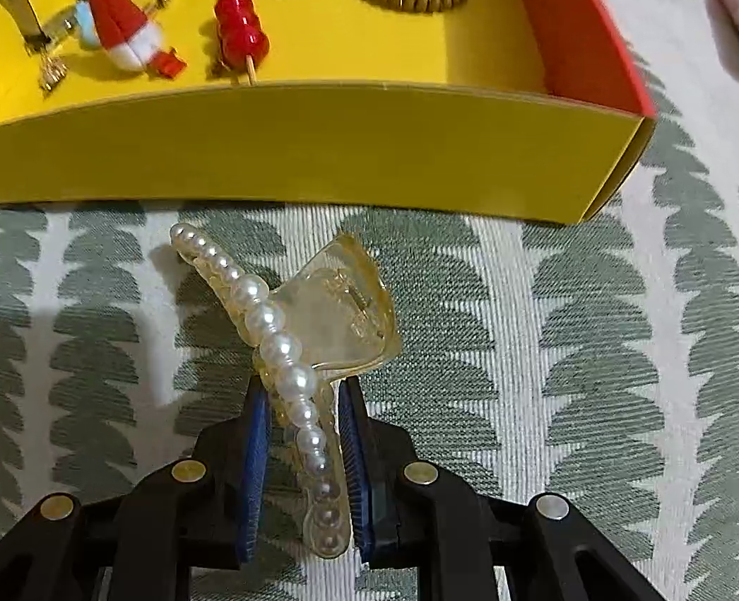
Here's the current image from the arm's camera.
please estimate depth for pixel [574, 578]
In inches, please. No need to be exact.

2 inches or so.

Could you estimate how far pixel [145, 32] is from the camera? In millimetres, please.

About 157 millimetres.

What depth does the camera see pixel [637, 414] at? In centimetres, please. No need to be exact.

Roughly 13 centimetres from the viewpoint.

